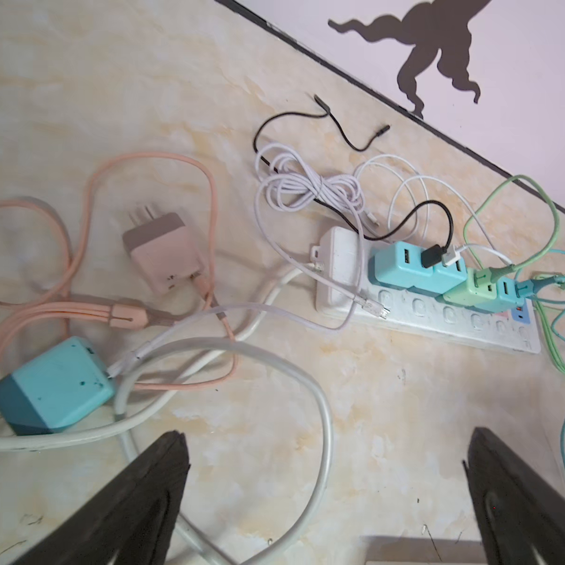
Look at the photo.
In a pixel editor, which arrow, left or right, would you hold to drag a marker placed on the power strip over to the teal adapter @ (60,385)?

left

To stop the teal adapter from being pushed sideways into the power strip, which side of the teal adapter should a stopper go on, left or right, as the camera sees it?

right

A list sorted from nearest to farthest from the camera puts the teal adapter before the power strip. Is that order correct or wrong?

correct

